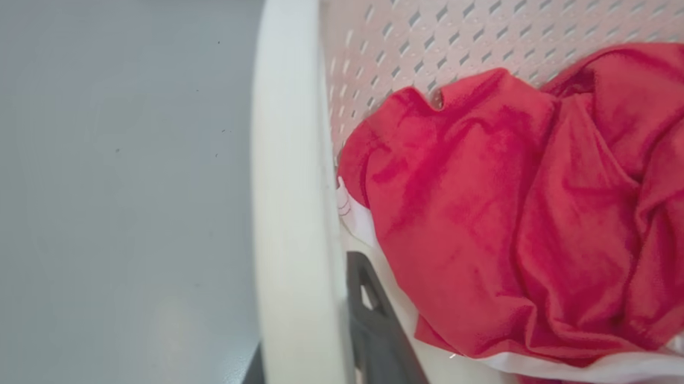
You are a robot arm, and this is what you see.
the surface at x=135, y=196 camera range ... 36.9 cm.
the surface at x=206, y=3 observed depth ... 44.8 cm.
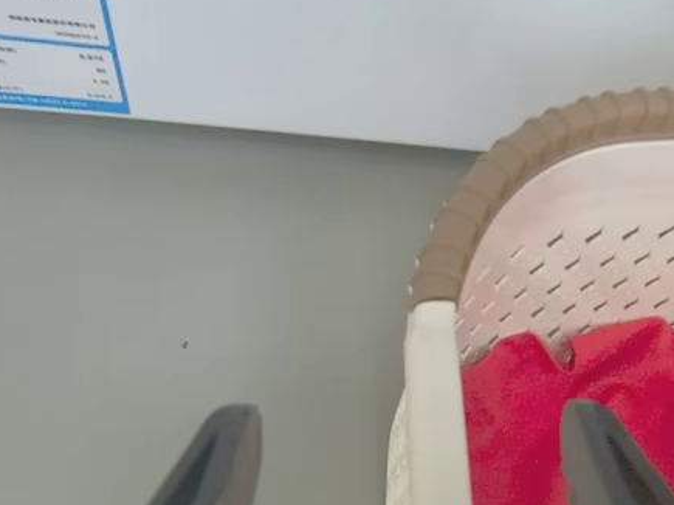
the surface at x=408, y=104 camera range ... 28.0 cm.
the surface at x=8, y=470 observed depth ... 26.9 cm.
